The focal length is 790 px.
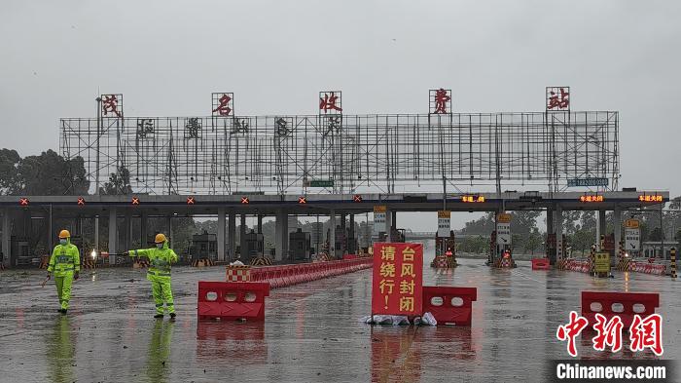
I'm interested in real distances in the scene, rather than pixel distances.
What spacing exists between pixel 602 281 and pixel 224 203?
40.7 m

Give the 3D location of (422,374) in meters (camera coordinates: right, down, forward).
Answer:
(1.09, 2.43, 10.55)

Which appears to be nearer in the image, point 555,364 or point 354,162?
point 555,364

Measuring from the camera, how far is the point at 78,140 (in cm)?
7894

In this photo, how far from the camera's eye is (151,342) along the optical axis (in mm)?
13672

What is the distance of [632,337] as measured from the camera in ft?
45.0

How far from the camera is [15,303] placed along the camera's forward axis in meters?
23.1

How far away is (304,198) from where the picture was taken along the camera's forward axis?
71.1 meters

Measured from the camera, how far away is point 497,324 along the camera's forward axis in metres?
17.1

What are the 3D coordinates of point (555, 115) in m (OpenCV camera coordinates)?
(20.80, -7.36, 76.88)

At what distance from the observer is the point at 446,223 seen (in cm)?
6034

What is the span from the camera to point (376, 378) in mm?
10273

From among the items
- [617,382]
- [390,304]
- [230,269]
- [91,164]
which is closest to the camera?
[617,382]

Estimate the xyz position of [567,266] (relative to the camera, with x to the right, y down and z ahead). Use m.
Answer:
(17.25, 5.69, 60.22)

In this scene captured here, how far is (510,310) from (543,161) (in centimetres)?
5895

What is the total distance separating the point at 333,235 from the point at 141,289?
45.8 meters

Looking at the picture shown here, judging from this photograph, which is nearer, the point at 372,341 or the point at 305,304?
the point at 372,341

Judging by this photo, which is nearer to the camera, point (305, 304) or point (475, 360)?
point (475, 360)

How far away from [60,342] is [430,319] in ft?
23.9

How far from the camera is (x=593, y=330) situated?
15.9m

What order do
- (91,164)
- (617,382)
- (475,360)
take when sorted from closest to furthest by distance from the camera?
(617,382), (475,360), (91,164)

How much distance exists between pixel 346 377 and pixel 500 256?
60291 millimetres

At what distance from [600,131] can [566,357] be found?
68.8 metres
